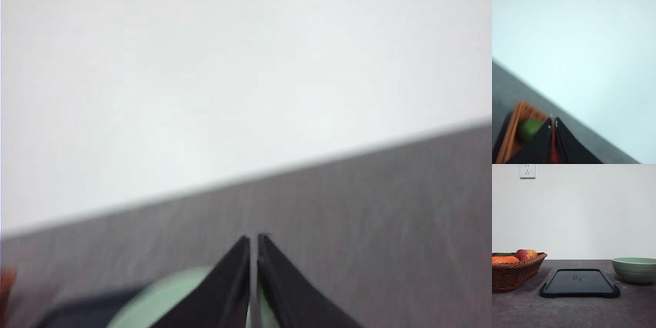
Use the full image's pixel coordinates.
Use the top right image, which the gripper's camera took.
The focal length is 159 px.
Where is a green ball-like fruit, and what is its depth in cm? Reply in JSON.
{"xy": [528, 128], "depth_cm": 35.1}
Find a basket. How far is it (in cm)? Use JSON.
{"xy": [513, 130], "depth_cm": 28.3}
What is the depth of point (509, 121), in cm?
40.4
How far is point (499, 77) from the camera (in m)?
0.582
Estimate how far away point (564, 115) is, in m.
0.735
